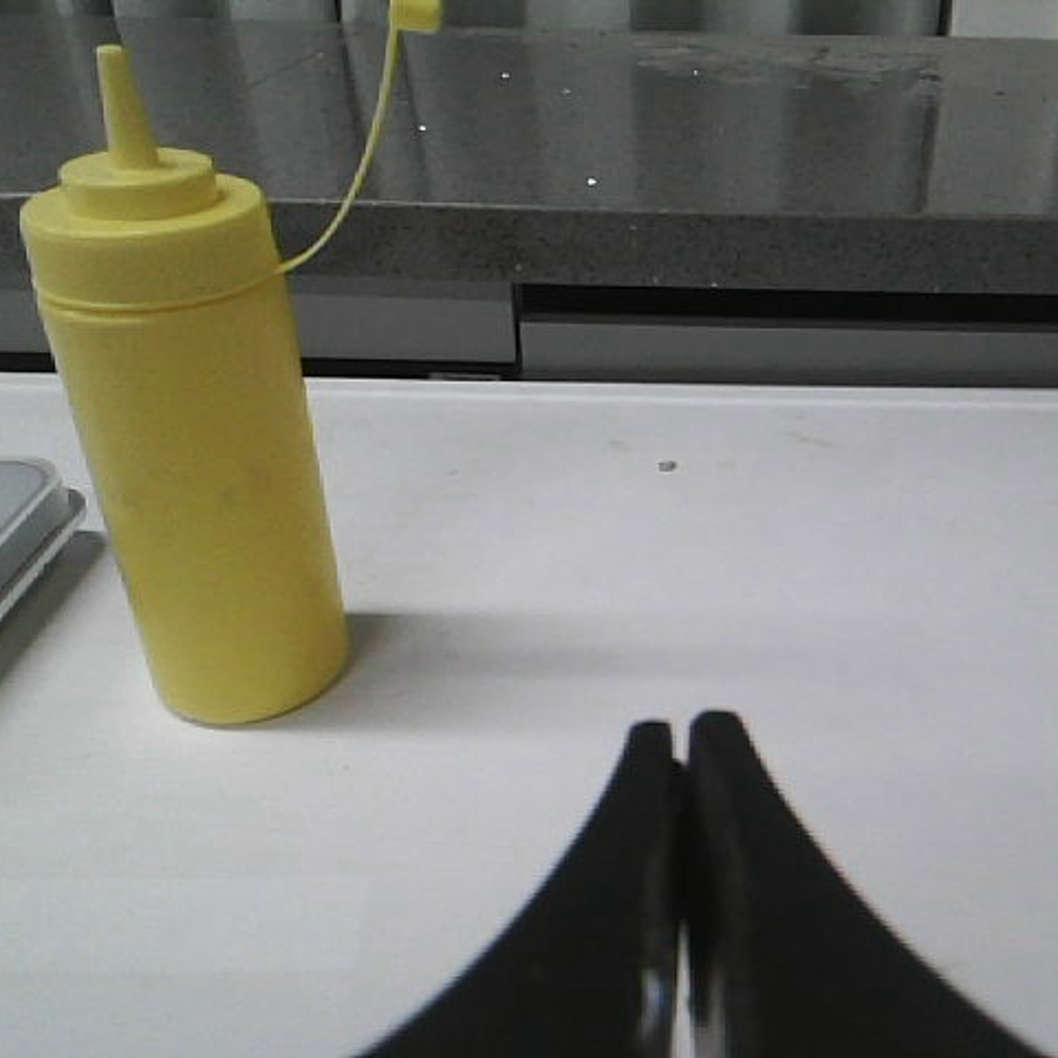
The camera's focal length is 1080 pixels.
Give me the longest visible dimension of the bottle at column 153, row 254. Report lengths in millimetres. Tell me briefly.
The estimated length of the bottle at column 153, row 254 is 195 mm.
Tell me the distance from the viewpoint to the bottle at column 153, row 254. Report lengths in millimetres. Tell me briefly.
The range from the camera to the bottle at column 153, row 254 is 271 mm.
